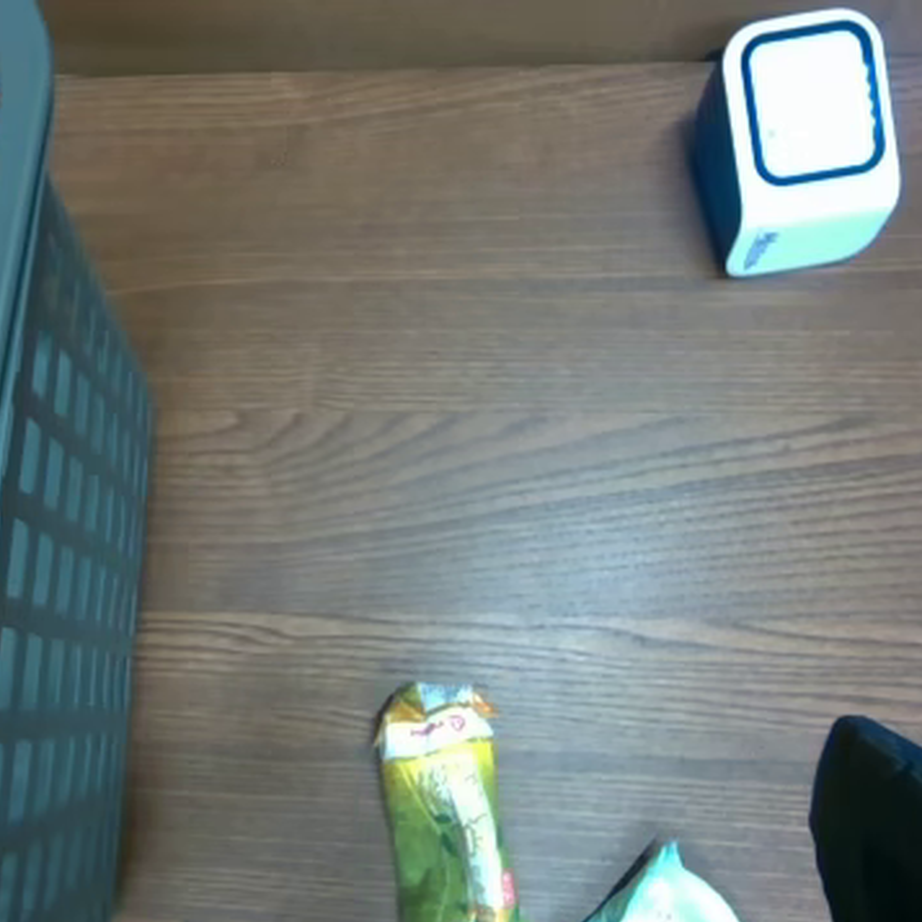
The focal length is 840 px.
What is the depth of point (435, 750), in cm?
41.9
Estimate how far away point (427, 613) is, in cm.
47.8
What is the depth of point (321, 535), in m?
0.496
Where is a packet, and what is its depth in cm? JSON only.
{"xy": [453, 874], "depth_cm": 40.8}
